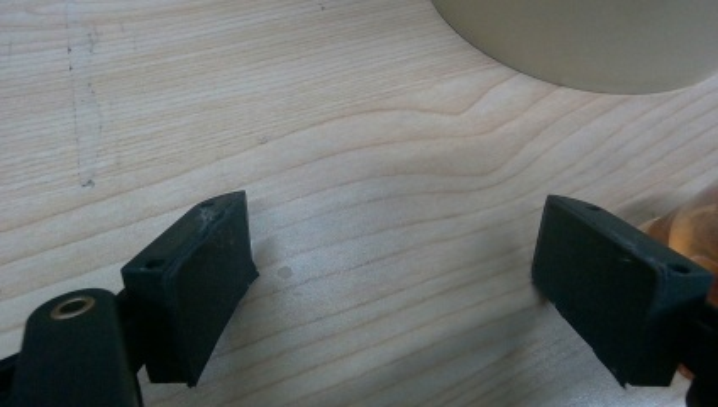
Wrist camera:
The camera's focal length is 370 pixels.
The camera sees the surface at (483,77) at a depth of 5.4 inches.
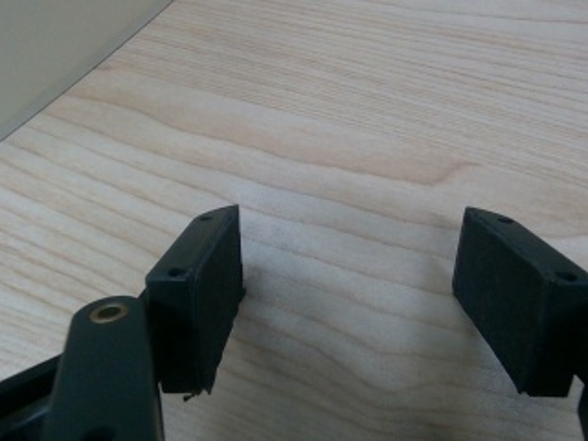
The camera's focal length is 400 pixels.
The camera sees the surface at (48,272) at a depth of 4.5 inches.
